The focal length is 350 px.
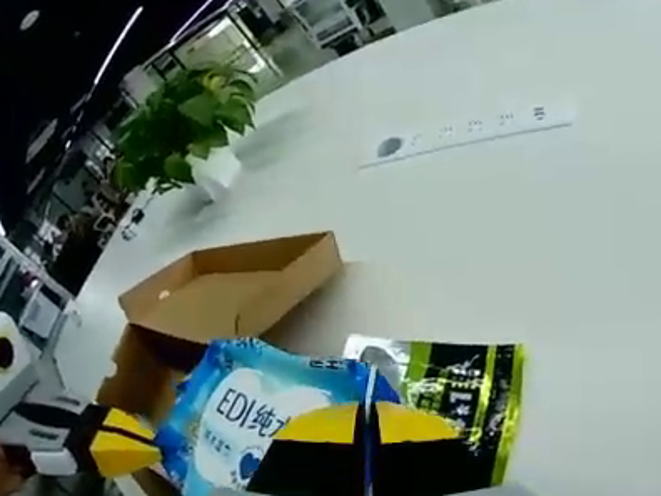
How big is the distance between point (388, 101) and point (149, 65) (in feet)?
21.40

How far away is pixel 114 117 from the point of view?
528.3 cm

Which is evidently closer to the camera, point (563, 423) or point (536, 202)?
point (563, 423)

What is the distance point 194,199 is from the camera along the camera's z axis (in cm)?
90.7

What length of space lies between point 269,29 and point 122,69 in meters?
2.81

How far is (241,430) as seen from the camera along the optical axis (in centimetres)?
16.6

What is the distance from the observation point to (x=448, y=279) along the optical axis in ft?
0.96

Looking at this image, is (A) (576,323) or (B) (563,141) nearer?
(A) (576,323)

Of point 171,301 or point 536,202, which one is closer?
point 536,202

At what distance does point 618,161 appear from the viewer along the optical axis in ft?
0.80

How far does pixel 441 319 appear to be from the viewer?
27.4 centimetres

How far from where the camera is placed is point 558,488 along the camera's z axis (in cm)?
14.3

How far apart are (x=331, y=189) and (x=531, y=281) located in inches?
12.66

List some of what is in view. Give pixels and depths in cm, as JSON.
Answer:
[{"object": "power strip", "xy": [469, 127], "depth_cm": 40.2}, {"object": "box", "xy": [222, 294], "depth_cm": 41.4}, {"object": "pack", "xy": [247, 409], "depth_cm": 17.3}, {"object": "potted plant", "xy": [182, 119], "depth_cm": 63.2}, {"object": "white table", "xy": [635, 241], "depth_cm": 19.8}]

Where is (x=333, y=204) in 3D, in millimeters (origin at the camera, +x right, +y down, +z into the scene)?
(3, -59, 473)

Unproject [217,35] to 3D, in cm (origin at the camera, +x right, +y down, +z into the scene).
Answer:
(-207.8, -370.3, 517.9)

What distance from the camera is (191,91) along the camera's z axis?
24.85 inches

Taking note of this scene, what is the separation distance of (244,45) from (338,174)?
609.4 cm
